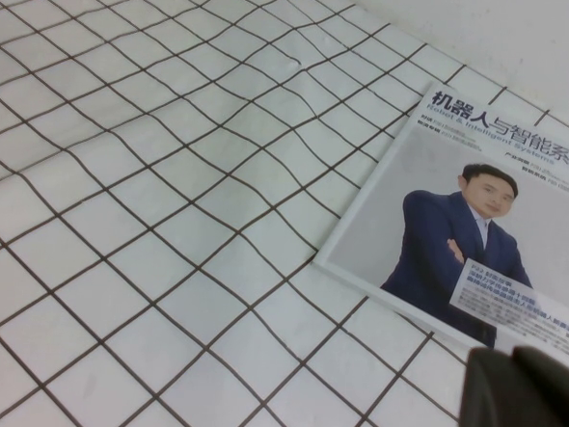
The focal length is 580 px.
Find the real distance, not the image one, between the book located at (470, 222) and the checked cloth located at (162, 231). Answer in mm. 244
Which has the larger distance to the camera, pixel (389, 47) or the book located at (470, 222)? pixel (389, 47)
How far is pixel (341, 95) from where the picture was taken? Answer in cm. 56.2
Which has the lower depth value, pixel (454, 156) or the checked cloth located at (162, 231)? checked cloth located at (162, 231)
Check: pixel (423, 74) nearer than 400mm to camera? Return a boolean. False
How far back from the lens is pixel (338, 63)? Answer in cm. 59.6
